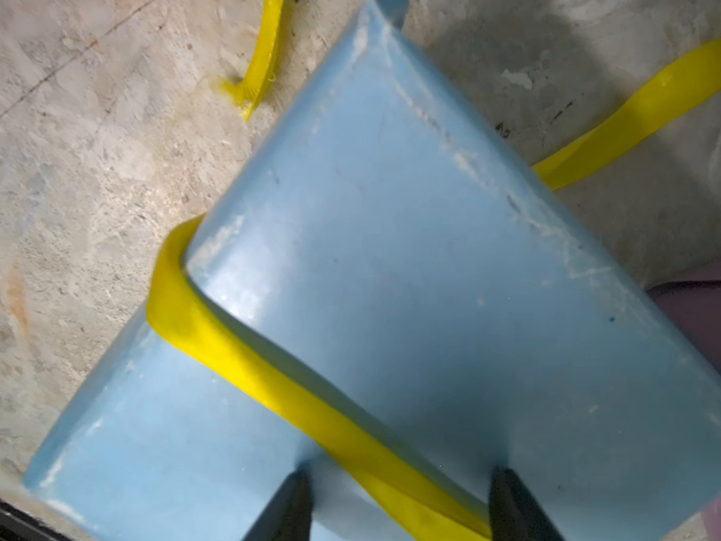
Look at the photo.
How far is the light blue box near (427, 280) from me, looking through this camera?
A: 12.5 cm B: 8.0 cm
B
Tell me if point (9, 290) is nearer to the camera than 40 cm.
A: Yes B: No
A
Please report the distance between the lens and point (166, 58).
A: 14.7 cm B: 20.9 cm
A
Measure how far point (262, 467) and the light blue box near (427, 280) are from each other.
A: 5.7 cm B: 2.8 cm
A
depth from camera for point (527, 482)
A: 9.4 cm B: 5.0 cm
A
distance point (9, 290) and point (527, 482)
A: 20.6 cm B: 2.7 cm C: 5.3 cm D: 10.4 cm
A
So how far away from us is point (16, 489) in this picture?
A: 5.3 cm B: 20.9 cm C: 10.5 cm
B
